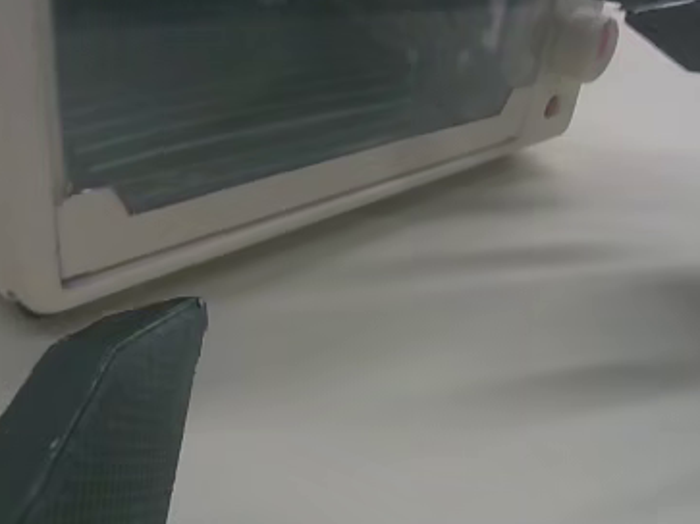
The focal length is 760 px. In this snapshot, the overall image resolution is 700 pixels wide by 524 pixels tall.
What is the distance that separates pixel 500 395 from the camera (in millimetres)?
267

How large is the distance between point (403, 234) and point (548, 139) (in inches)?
4.54

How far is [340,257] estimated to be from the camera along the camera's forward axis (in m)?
0.328

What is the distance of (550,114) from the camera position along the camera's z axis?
404mm

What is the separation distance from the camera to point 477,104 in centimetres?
36.3

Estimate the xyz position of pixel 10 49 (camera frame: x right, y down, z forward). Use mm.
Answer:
(-91, -58, 213)

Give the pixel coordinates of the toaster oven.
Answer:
[276, 49]

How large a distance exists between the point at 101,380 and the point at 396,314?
0.231 meters

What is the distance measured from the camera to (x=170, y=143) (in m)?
0.270

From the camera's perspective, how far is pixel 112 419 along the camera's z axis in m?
0.073

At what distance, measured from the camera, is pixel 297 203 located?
31.4cm

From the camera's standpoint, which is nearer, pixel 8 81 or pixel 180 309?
pixel 180 309

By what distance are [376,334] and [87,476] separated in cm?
22.3

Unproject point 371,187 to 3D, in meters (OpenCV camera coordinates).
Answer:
(0.010, -0.033, 0.341)

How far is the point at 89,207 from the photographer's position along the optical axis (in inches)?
9.90

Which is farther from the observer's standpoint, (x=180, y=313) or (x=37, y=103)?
(x=37, y=103)

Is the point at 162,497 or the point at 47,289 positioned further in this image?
the point at 47,289

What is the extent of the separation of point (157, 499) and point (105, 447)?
1.5 centimetres
